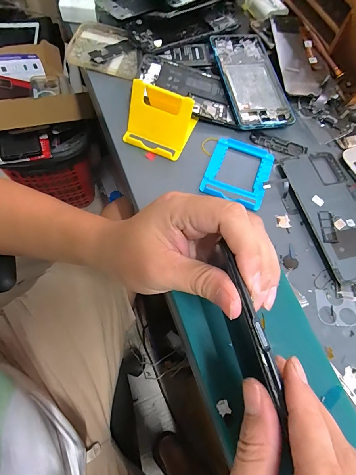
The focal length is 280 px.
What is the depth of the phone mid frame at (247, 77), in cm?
37.7
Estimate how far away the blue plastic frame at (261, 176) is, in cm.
33.1
